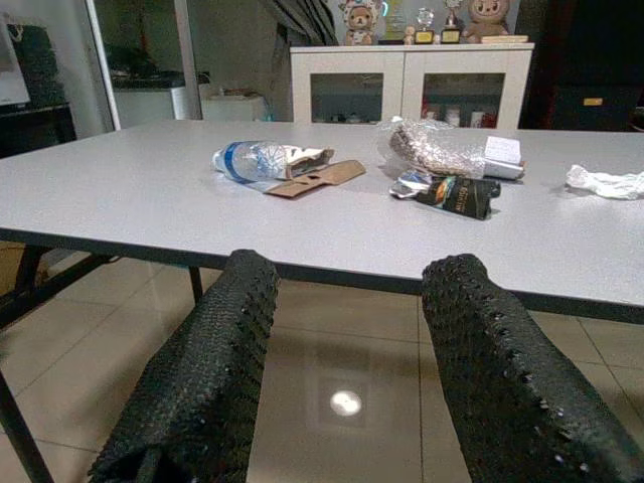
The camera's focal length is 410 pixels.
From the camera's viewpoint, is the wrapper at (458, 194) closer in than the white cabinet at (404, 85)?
Yes
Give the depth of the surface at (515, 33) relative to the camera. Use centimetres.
140.6 centimetres
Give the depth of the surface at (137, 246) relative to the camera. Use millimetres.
403 millimetres
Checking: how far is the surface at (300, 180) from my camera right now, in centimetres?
53.1 centimetres
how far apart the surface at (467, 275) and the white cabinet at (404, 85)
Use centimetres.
126.4 centimetres
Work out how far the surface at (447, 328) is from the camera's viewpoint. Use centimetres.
9.0 centimetres
